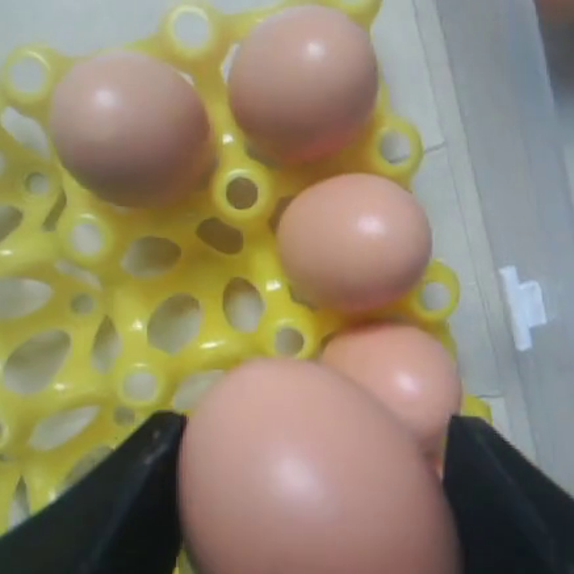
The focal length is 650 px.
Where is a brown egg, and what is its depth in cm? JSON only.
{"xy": [318, 522], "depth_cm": 9.3}
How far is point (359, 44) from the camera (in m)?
0.17
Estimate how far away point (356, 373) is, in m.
0.19
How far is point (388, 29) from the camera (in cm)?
23.4
